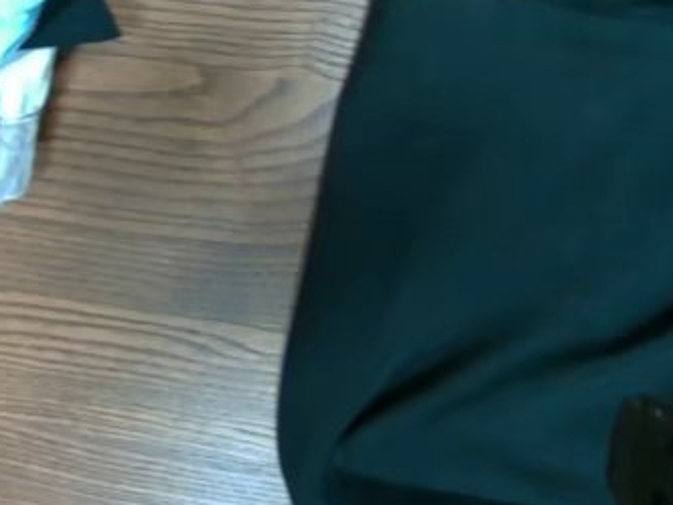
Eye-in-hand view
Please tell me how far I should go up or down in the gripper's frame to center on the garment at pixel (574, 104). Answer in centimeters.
Down by 2.6 centimeters
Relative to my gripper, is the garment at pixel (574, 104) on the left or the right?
Right
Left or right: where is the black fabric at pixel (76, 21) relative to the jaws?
Left
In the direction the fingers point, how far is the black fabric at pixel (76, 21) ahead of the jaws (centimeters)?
17.3 centimeters
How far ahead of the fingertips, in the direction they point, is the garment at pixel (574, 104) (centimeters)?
21.1 centimeters
